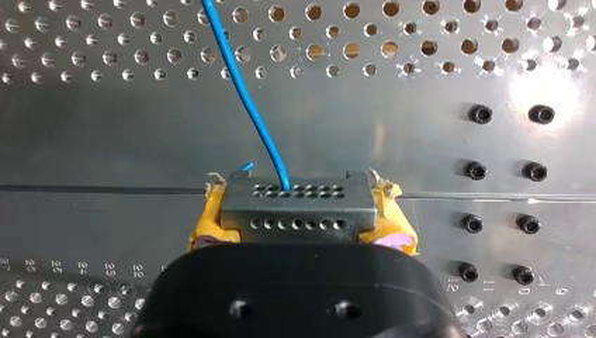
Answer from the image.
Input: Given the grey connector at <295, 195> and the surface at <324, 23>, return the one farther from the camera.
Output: the surface at <324, 23>
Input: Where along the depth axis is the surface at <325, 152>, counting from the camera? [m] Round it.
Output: roughly 0.24 m
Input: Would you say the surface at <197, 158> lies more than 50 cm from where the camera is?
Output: no
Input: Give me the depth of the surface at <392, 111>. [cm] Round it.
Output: roughly 23 cm
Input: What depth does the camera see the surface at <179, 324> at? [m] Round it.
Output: roughly 0.07 m
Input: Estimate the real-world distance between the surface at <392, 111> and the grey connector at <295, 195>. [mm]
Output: roughly 125 mm
